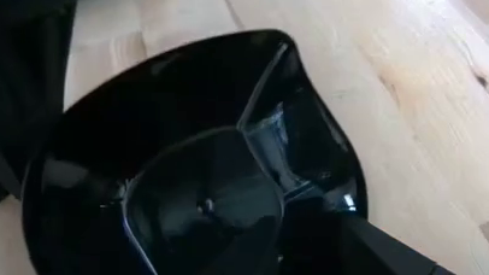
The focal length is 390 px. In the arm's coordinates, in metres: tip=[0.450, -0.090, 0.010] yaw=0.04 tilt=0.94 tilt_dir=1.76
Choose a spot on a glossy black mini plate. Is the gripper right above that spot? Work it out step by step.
Glossy black mini plate: pixel (188, 175)
Where the gripper would land: (315, 245)
Gap right in the picture ≈ -0.040 m
Gap up in the picture ≈ 0.027 m
Picture right, in the arm's axes = (cos(yaw), sin(yaw)) = (cos(0.04), sin(0.04)) = (0.999, 0.040)
Picture up, in the arm's axes = (-sin(yaw), cos(yaw)) = (-0.040, 0.999)
Move = gap right × picture right + gap up × picture up = -0.040 × (0.999, 0.040) + 0.027 × (-0.040, 0.999) = (-0.041, 0.025) m
Goal = tip + move = (0.450, -0.090) + (-0.041, 0.025) = (0.409, -0.065) m
Length of the move = √((-0.041)² + 0.025²) = 0.048 m
Lined up (within 0.02 m)? 0.048 ≥ 0.02, so no
